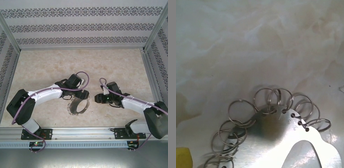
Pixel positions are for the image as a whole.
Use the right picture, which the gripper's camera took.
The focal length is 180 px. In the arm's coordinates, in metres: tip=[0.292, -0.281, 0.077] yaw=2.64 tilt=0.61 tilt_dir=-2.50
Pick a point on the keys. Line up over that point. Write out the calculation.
Keys: at (267, 100)
Spot straight below the gripper: (255, 139)
Error right in the picture ≈ 0.010 m
Error up in the picture ≈ 0.033 m
Picture right, in the arm's axes = (cos(yaw), sin(yaw)) = (cos(2.64), sin(2.64)) = (-0.877, 0.481)
Picture up, in the arm's axes = (-sin(yaw), cos(yaw)) = (-0.481, -0.877)
Move = error right × picture right + error up × picture up = 0.010 × (-0.877, 0.481) + 0.033 × (-0.481, -0.877) = (-0.025, -0.024) m
Target = tip + move = (0.292, -0.281) + (-0.025, -0.024) = (0.267, -0.305) m
Length of the move = √((-0.025)² + (-0.024)²) = 0.035 m
Already lined up (within 0.02 m)? 0.035 ≥ 0.02, so no
